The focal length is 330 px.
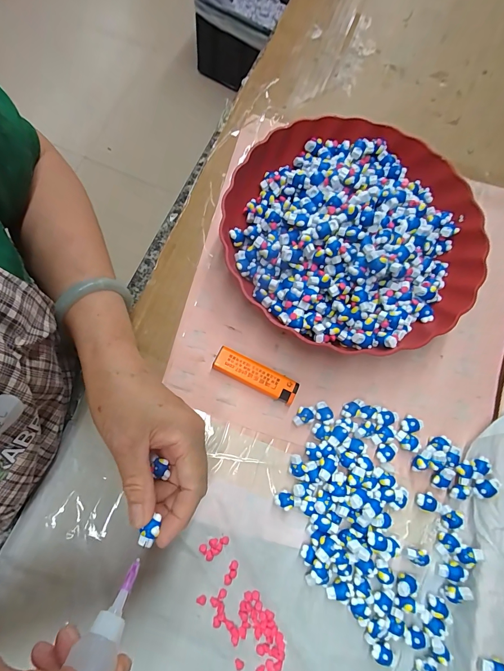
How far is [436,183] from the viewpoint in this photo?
380mm

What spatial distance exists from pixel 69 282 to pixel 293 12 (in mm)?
520

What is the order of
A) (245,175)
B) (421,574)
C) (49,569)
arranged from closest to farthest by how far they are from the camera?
(49,569) → (421,574) → (245,175)

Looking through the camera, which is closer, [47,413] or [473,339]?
[47,413]

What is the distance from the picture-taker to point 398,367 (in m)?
0.34

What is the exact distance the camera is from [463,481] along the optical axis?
29.6 cm

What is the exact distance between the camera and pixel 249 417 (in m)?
0.30

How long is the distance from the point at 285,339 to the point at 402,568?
0.746ft

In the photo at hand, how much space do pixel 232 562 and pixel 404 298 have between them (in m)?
0.28

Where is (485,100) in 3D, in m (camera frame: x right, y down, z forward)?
(0.290, -0.289, 0.495)

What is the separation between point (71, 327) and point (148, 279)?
123mm

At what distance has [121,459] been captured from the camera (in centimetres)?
19.9

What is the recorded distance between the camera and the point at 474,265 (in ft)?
1.14

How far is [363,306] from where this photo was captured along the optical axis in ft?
1.01

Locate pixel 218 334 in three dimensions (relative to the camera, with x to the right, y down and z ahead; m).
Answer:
(-0.035, 0.003, 0.323)

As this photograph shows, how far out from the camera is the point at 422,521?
0.941ft

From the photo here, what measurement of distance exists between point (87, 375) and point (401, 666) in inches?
13.23

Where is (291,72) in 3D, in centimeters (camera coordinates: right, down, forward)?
(4.5, -32.7, 47.2)

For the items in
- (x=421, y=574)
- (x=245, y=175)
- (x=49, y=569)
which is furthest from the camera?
(x=245, y=175)

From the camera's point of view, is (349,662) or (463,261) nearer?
(349,662)

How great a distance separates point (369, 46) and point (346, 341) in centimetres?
43.9

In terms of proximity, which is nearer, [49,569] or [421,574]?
[49,569]

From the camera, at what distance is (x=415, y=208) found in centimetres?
36.1
